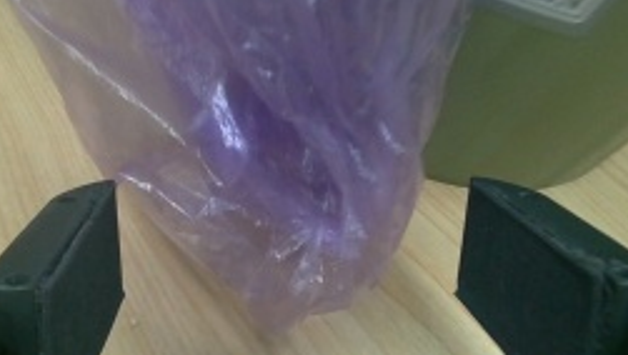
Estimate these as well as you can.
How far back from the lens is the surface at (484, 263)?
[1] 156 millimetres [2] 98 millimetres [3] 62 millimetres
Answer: [2]
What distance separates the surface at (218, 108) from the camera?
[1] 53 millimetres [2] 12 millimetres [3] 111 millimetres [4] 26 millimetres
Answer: [3]
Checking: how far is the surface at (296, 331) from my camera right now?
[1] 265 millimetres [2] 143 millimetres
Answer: [2]
